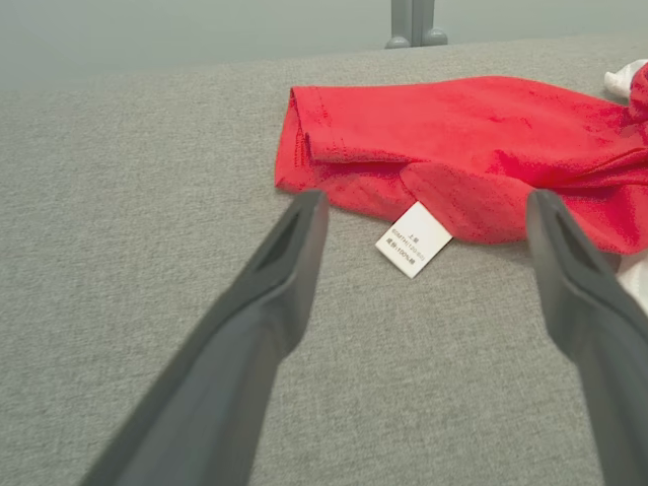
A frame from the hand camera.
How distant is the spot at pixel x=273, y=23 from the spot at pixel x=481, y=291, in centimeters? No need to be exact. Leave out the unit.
60
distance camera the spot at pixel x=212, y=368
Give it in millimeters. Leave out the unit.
73
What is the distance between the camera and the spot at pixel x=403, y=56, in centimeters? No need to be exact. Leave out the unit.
42
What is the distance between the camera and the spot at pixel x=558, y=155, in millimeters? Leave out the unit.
244
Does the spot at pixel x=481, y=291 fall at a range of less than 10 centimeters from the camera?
nope
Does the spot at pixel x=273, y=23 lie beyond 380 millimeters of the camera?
yep
